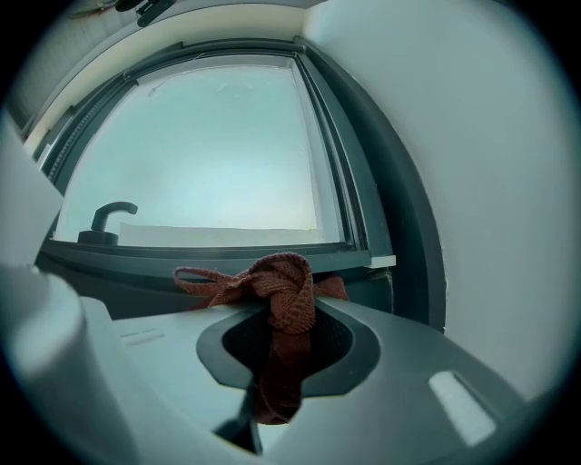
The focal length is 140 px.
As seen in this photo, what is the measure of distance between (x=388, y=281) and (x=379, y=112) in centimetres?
24.2

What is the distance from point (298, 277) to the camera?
0.09 m

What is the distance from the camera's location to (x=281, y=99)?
0.969ft

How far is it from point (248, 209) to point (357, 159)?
16.1cm

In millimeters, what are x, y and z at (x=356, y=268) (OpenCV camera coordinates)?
(60, 37, 113)

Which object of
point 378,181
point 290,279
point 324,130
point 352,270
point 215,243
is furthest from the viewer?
point 324,130

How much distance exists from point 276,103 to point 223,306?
43.1 centimetres

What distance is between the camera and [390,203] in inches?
4.96

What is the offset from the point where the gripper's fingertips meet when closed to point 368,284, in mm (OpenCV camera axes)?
(85, 4, 13)

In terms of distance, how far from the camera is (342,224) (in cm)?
15.4

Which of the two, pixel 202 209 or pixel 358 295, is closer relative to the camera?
pixel 358 295

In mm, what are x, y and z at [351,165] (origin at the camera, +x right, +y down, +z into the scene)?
(71, -69, 139)

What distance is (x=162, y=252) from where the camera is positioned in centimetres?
10.7

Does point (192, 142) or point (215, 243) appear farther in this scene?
point (192, 142)

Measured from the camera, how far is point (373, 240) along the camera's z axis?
0.12 meters

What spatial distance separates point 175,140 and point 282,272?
334 mm

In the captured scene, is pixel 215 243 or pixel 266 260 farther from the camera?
pixel 215 243

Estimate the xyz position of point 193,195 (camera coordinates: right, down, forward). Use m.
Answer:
(-0.149, -0.049, 0.187)

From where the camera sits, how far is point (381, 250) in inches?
4.53

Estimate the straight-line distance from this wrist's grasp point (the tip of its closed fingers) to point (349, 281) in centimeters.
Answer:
6.5

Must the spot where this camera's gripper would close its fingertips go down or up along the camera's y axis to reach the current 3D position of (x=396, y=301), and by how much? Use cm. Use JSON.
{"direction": "down", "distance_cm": 2.5}

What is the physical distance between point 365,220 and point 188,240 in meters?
0.22

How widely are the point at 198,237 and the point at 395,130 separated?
1.053ft

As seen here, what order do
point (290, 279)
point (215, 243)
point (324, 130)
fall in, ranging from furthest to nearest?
point (324, 130)
point (215, 243)
point (290, 279)

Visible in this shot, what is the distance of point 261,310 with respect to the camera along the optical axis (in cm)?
7.8

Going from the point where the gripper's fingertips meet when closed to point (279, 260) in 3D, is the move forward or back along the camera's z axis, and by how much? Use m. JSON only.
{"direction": "back", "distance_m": 0.019}

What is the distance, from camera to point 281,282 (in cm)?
8.4
